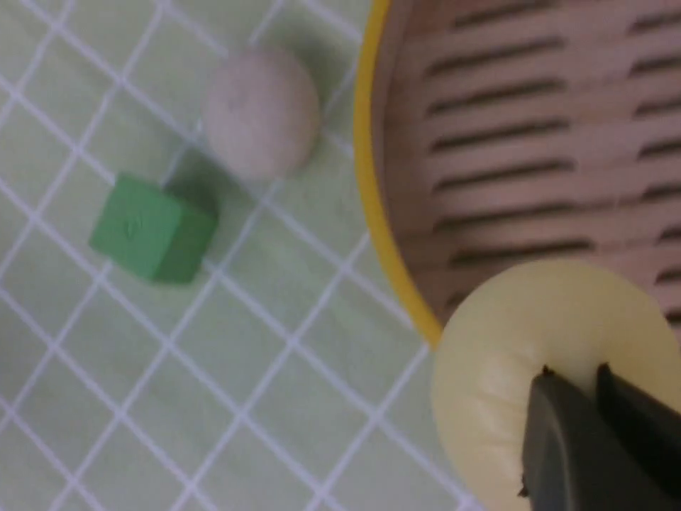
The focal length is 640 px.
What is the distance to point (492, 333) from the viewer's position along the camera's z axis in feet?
0.370

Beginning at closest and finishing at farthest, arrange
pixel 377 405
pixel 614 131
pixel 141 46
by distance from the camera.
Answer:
pixel 614 131 < pixel 377 405 < pixel 141 46

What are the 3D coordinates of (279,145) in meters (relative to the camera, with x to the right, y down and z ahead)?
(-0.027, -0.048, 0.278)

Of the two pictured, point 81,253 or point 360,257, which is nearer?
point 360,257

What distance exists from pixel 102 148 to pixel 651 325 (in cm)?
29.3

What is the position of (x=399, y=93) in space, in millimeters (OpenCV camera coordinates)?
(23, -64, 257)

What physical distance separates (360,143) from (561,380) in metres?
0.144

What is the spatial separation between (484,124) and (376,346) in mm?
106

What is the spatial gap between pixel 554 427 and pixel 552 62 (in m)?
0.182

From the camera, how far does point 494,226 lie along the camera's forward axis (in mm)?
246

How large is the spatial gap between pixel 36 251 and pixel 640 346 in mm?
319

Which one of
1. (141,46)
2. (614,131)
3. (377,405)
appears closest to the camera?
(614,131)

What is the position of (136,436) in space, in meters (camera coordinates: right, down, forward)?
(-0.101, 0.089, 0.314)

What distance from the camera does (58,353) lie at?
334mm

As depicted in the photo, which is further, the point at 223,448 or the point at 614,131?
the point at 223,448

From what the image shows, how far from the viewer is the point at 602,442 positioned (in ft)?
0.293

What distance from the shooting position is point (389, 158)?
25.8 cm

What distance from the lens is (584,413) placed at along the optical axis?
95 mm

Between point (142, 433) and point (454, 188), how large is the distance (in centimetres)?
19.2

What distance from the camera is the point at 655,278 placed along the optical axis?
0.229m

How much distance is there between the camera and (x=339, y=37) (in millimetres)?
296

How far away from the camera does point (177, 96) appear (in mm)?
322

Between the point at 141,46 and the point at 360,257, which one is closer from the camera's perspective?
the point at 360,257
